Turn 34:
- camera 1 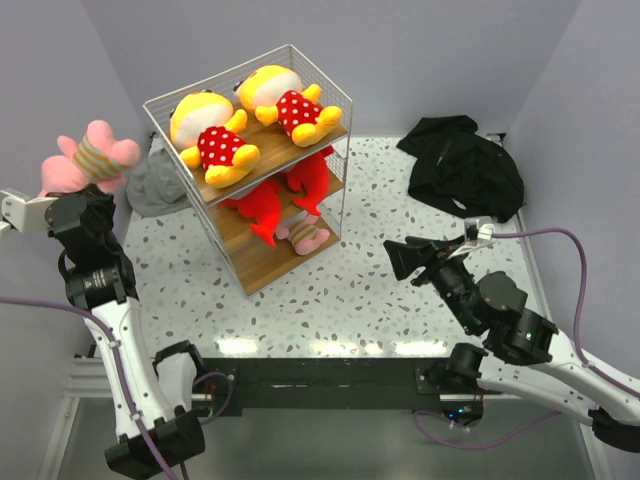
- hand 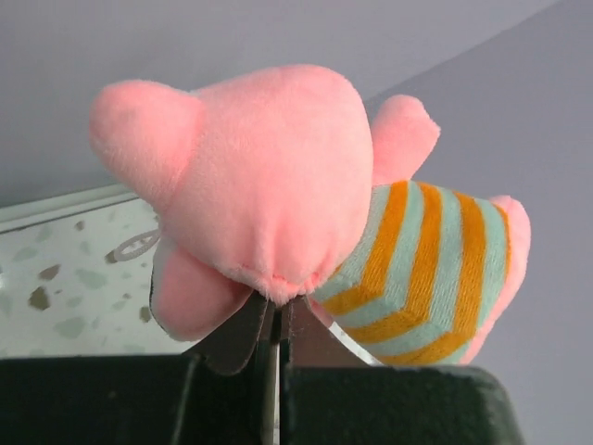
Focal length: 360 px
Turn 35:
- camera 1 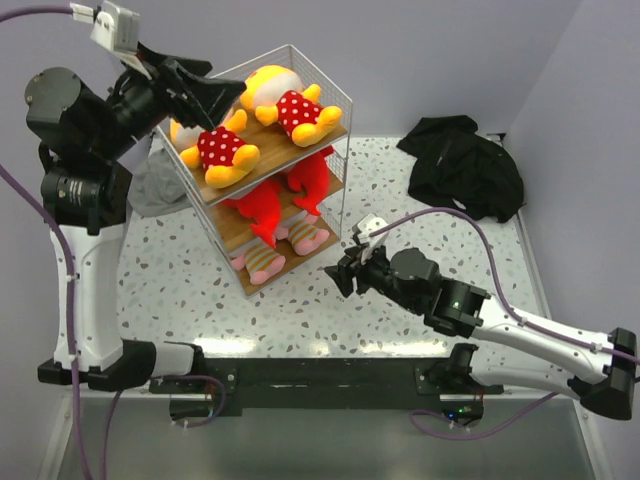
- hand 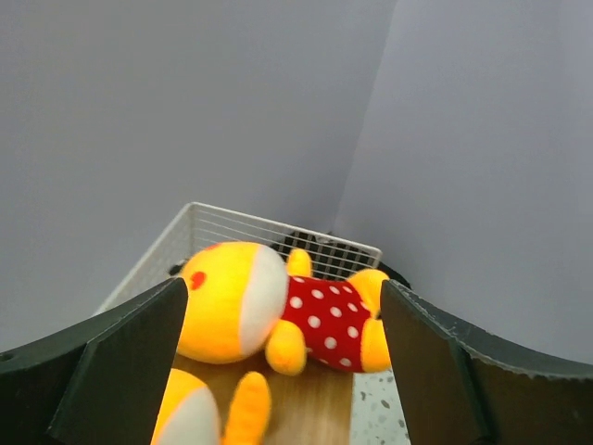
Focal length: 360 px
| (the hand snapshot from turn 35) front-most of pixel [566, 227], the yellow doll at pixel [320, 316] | the yellow doll at pixel [320, 316] |
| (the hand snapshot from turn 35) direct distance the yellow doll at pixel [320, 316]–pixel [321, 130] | 680 mm |
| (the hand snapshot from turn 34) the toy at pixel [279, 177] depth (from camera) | 100 mm |
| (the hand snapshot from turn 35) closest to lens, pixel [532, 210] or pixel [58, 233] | pixel [58, 233] |
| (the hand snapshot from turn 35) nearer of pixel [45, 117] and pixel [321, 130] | pixel [45, 117] |
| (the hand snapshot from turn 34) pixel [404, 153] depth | 138 mm |
